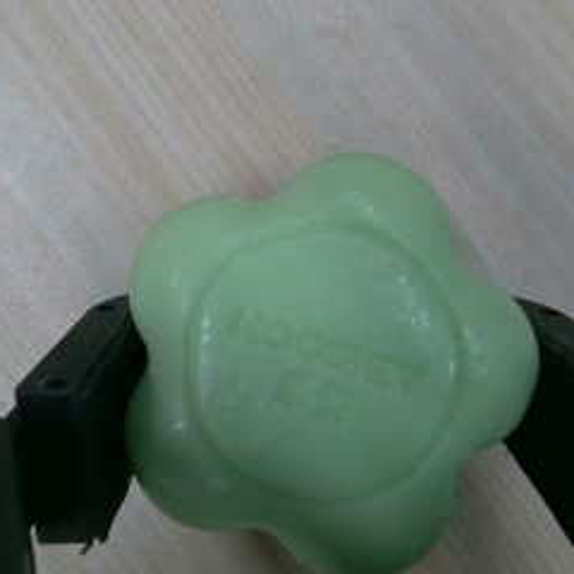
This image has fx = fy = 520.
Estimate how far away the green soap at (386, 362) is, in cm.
7.4
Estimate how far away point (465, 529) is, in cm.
11.2
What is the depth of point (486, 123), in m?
0.11
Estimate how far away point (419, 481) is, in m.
0.07
